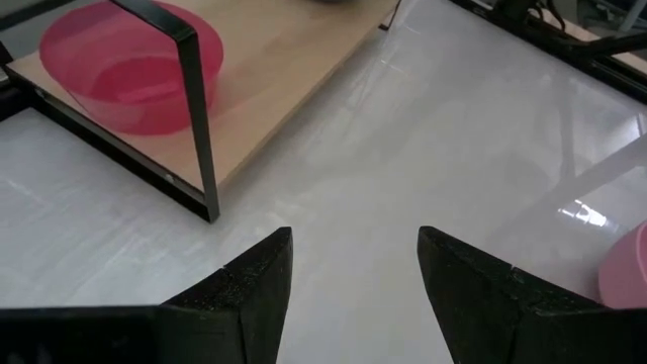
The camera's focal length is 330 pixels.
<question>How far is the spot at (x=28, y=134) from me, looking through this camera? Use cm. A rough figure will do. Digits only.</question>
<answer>28</answer>
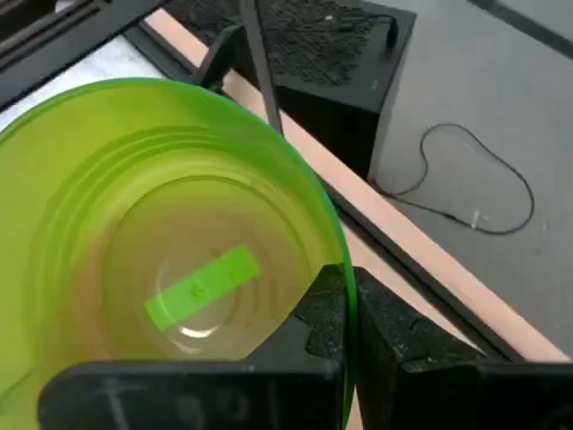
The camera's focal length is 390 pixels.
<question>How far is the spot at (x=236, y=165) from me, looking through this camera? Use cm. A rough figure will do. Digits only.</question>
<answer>14</answer>
